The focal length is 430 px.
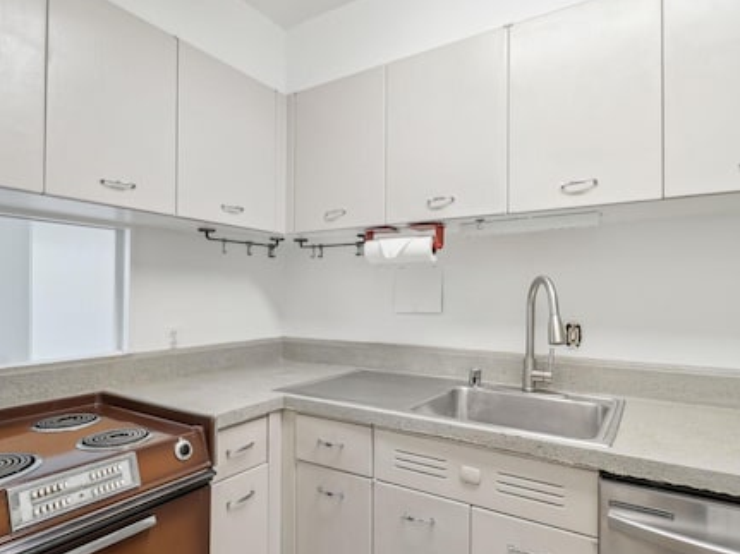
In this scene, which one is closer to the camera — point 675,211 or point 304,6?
point 675,211

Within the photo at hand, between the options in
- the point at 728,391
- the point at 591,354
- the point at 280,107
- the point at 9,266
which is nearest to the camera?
the point at 728,391

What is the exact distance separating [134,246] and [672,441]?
1.92 meters

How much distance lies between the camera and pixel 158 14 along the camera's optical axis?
1.73 meters

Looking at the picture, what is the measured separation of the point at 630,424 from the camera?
1182mm

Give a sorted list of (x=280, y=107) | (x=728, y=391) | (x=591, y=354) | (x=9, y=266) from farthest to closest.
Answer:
1. (x=9, y=266)
2. (x=280, y=107)
3. (x=591, y=354)
4. (x=728, y=391)

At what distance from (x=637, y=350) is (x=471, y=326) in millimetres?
622

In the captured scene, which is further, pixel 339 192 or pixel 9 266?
pixel 9 266

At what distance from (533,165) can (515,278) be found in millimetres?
523

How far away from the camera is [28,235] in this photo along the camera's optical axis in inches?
81.9

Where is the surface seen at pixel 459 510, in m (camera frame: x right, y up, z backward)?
(0.25, -0.66, -1.19)

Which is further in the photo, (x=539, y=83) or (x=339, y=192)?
(x=339, y=192)

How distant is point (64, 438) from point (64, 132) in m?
0.85

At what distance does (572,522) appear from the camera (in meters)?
1.03

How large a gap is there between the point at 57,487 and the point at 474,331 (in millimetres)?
1457

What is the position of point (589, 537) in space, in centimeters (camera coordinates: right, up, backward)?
(53, -63, -100)

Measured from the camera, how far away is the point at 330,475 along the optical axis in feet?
4.70

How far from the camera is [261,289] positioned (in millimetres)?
2313

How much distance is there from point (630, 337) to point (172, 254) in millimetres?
1860

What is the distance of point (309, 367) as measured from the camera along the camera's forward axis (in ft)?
6.93

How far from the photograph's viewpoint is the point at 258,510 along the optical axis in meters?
1.45

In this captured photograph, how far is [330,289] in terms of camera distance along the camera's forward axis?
2.27 m

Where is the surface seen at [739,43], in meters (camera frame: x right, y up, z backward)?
(0.94, 0.59, -1.10)
